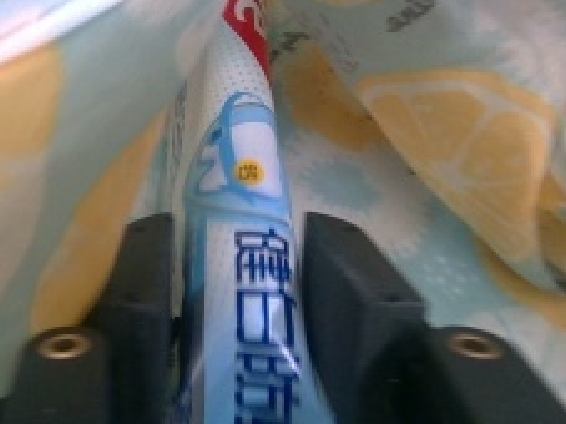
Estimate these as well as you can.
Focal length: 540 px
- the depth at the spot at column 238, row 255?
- 8.1 cm
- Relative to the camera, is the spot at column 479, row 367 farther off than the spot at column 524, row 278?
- no
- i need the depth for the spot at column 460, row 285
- 14.6 cm
